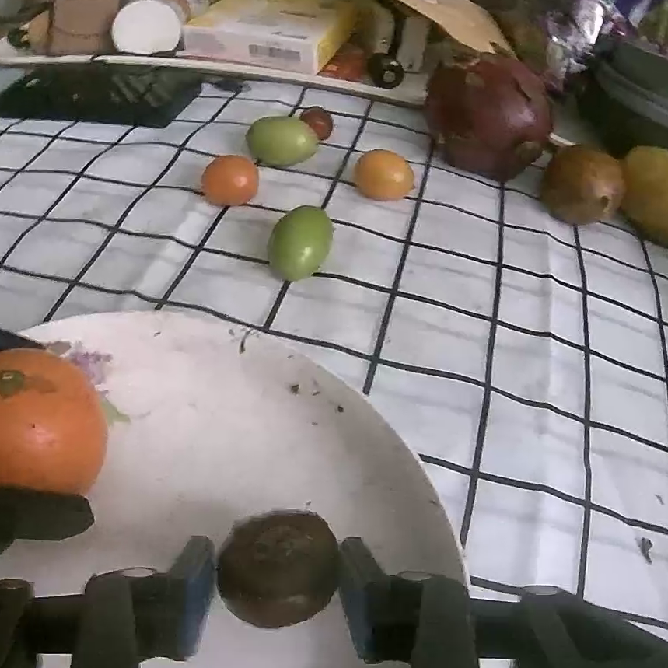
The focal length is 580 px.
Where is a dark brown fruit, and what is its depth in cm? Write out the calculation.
Location: (281, 557)
Endpoints: (278, 512), (278, 627)
Size in pixels = 627 - 512 = 115 px
True size ≈ 2.8 cm
Depth = focal length * true size / size in pixels = 580 * 2.8 / 115 = 14.1 cm
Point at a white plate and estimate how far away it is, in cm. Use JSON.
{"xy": [238, 428], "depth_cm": 19.4}
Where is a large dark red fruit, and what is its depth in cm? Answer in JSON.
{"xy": [488, 109], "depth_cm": 26.9}
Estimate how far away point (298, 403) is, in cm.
18.8
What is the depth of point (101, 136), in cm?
32.7
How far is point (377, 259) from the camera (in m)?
0.263
